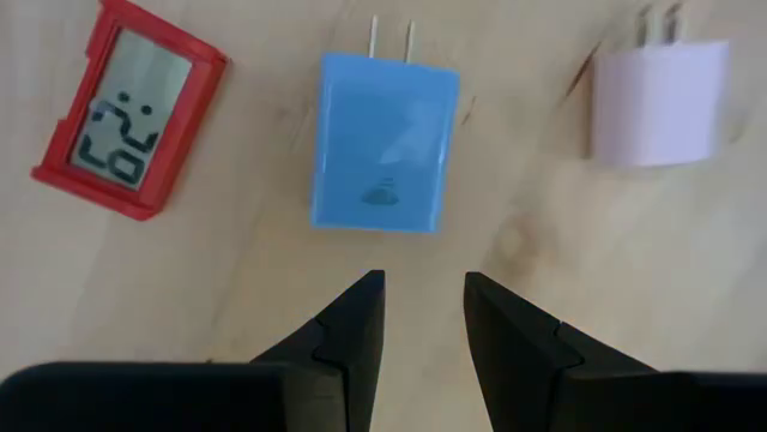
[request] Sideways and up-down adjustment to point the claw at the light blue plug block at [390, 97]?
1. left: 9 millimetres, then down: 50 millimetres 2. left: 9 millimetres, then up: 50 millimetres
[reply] 2
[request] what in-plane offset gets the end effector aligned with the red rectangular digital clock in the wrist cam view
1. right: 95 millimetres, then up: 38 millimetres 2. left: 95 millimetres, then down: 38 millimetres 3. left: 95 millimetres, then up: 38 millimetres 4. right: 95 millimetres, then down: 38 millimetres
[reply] 3
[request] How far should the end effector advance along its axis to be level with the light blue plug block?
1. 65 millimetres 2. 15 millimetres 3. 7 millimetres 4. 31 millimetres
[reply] 4
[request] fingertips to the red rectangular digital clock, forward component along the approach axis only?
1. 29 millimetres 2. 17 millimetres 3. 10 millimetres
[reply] 1
